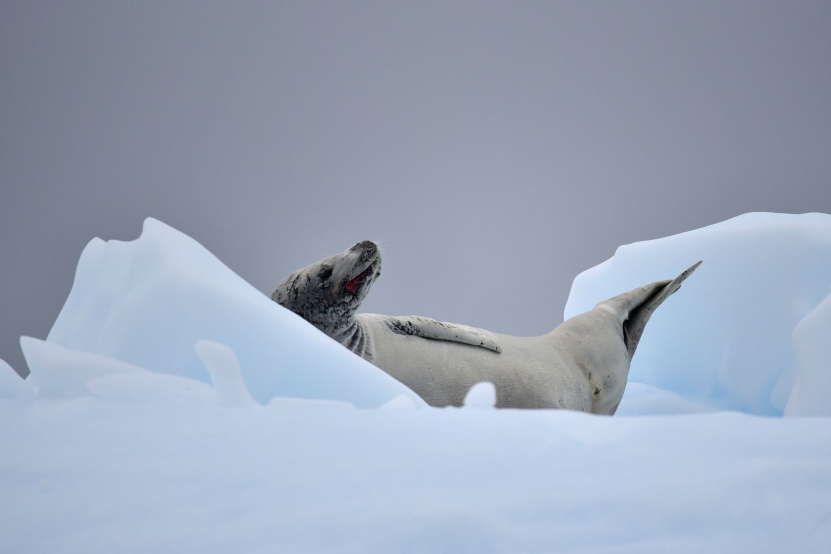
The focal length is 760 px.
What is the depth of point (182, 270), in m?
2.207
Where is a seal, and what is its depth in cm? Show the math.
Location: (474, 350)
Edges: (274, 300), (628, 364)
Size in the image = sqrt((628 - 274)**2 + (364 - 300)**2) = 360 px
True size ~ 160.0 cm
Distance = focal length * true size / size in the image = 760 * 160.0 / 360 = 337.8 cm
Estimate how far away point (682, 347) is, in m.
4.557
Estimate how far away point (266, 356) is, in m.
2.157
